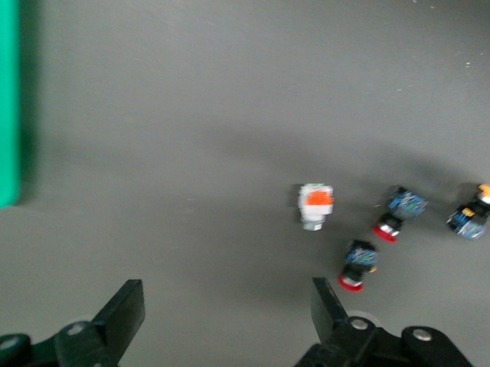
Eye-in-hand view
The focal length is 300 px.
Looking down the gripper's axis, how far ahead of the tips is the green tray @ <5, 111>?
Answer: 7.0 inches ahead.
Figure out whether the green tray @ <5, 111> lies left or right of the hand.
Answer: Looks like left.
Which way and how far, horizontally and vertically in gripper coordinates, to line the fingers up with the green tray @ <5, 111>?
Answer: Move 10.3 inches left and 5.2 inches up.
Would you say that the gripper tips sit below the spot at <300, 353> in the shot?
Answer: No.
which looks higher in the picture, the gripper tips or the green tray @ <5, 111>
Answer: The green tray @ <5, 111> is higher in the picture.
